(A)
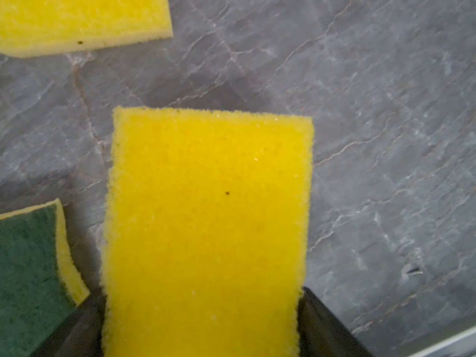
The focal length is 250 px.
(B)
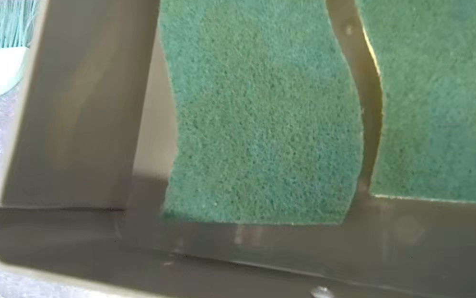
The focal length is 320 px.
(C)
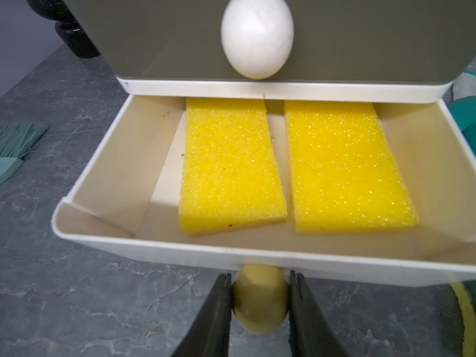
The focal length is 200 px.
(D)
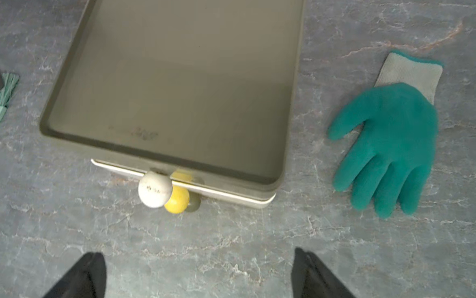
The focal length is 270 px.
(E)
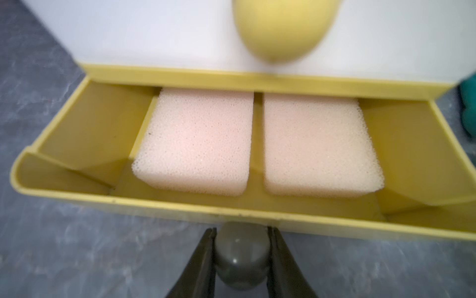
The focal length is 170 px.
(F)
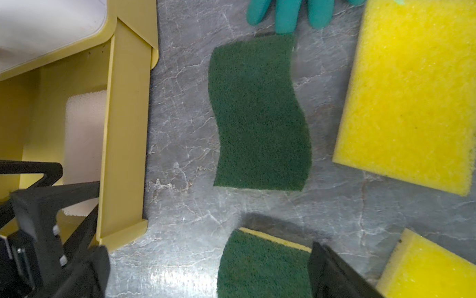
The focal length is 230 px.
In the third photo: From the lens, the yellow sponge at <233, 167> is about 5.4 inches away.
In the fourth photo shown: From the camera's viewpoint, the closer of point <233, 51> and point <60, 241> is point <233, 51>.
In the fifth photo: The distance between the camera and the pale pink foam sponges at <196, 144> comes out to 4.2 inches.
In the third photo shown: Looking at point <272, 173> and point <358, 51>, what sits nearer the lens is point <358, 51>.
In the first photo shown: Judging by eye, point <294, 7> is 4.5 inches from the camera.
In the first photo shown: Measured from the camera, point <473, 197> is 6.2 inches away.
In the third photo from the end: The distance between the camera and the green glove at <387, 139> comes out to 15.2 inches.
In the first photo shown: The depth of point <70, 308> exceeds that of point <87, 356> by 1.5 inches.
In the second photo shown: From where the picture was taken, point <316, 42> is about 4.6 inches away.
